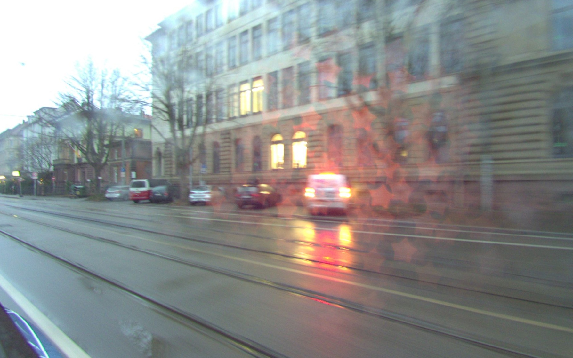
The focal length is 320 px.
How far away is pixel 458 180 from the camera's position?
1679 centimetres

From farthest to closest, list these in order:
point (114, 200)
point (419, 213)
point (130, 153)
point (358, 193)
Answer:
point (130, 153), point (114, 200), point (358, 193), point (419, 213)

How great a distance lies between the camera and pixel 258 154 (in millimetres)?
32513

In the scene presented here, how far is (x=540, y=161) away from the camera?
14.6m

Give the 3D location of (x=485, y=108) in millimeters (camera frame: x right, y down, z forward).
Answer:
(9700, -3347, 15503)

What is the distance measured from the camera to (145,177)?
4514 cm

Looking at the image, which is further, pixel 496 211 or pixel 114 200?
pixel 114 200

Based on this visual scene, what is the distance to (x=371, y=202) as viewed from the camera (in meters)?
20.0

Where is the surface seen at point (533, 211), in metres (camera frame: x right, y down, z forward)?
(11.30, 1.46, 14.52)

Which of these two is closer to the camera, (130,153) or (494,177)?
(494,177)

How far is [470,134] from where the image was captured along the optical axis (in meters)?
16.4

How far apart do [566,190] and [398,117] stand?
800cm

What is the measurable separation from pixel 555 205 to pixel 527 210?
107 cm

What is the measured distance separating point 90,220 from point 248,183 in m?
13.7

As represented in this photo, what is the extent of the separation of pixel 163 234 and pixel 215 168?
70.4ft

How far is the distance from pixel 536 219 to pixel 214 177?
24383mm

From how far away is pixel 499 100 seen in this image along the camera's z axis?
51.3ft

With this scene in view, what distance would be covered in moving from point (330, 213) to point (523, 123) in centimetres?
1003

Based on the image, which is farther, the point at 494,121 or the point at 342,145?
the point at 342,145

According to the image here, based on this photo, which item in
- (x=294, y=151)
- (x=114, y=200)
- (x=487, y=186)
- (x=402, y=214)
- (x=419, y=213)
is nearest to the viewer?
(x=402, y=214)

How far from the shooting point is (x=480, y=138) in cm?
1599

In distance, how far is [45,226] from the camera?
1280cm

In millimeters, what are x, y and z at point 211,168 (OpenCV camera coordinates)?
(-7337, -1003, 31184)
